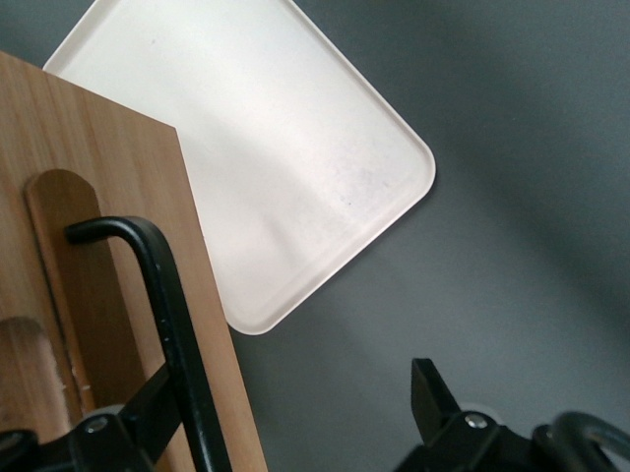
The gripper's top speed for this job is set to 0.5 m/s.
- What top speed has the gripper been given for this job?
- Its top speed is set to 0.5 m/s.
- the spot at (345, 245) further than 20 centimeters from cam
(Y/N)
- Y
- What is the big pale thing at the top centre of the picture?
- It looks like a white tray with rounded corners and a raised rim.
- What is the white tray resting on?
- It appears to be resting on a plain grey surface.
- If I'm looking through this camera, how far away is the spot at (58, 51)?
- about 40.9 centimeters
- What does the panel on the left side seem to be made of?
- It seems to be made of wood, or something with a wood-grain finish.
